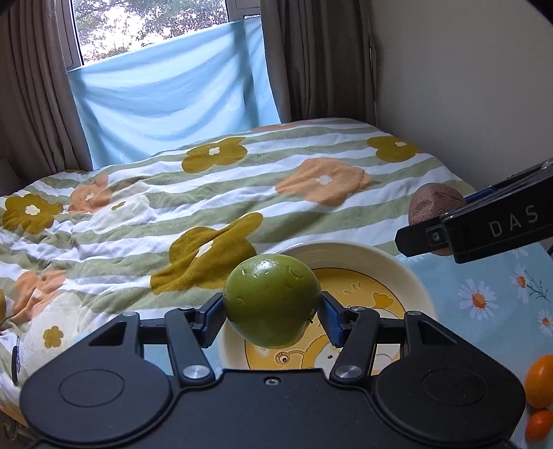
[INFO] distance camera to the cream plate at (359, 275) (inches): 10.7
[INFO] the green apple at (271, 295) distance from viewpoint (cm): 11.6
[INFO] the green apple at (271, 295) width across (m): 0.047
